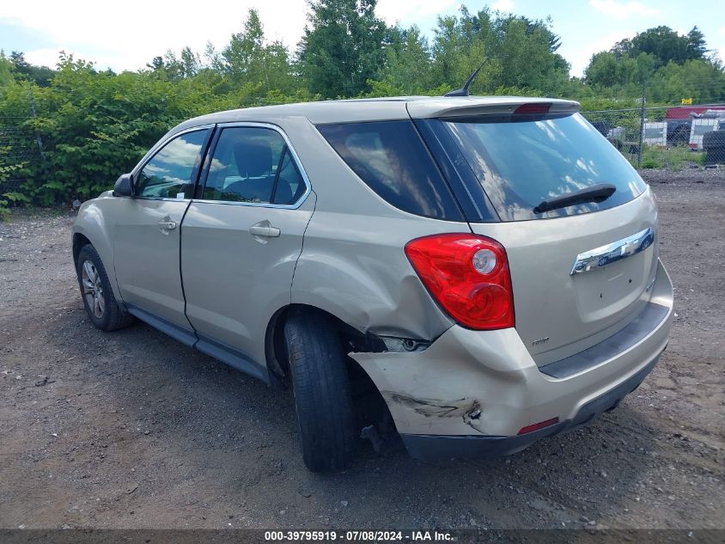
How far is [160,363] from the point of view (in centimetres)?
451

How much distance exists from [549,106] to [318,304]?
1.51 m

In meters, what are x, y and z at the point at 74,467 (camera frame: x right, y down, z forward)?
(-1.54, 1.05, 3.22)

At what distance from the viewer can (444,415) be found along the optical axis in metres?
2.42

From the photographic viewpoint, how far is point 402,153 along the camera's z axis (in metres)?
2.64

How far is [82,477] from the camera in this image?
314cm

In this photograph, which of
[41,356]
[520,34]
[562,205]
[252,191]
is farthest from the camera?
[520,34]

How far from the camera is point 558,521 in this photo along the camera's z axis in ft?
8.66

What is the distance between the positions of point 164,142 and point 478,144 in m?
2.57

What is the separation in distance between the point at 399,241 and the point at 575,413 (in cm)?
101

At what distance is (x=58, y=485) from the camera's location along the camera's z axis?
121 inches

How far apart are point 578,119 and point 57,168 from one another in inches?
463

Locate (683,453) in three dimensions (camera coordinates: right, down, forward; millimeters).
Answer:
(1640, 926, 3079)

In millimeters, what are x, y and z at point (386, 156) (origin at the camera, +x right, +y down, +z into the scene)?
(109, -513, 2689)

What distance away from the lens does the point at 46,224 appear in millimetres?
11137

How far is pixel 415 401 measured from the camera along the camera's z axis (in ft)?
8.06

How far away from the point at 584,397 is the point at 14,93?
13054mm

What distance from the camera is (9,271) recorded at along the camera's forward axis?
25.1 ft

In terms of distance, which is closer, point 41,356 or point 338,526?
point 338,526

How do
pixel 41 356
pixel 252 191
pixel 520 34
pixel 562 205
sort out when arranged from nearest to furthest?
pixel 562 205, pixel 252 191, pixel 41 356, pixel 520 34

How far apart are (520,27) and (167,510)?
36505 millimetres

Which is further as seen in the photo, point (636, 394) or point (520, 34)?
point (520, 34)
